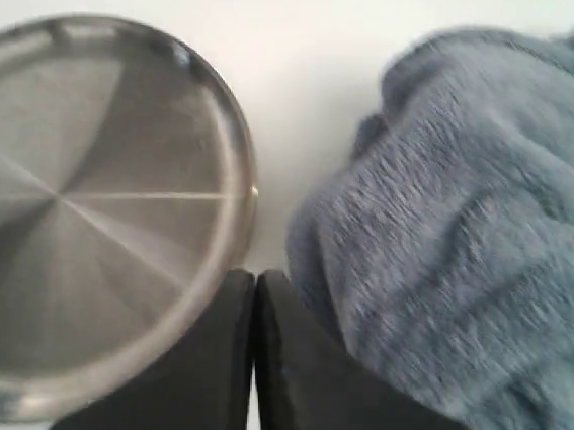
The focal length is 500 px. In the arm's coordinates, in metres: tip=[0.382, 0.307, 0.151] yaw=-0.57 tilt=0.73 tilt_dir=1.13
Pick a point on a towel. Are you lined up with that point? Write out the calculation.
Towel: at (430, 253)
Spot straight below the gripper: (279, 361)
Error right in the image ≈ 0.061 m
Error up in the image ≈ 0.035 m
Image right, in the arm's axes = (cos(yaw), sin(yaw)) = (cos(-0.57), sin(-0.57)) = (0.842, -0.540)
Image up, in the arm's axes = (-sin(yaw), cos(yaw)) = (0.540, 0.842)
Move = error right * image right + error up * image up = 0.061 * (0.842, -0.540) + 0.035 * (0.540, 0.842) = (0.070, -0.003) m
Target = tip + move = (0.382, 0.307) + (0.070, -0.003) = (0.452, 0.304) m
Distance to move = sqrt(0.070^2 + (-0.003)^2) = 0.070 m
Lined up (within 0.02 m)? 0.070 >= 0.02, so no
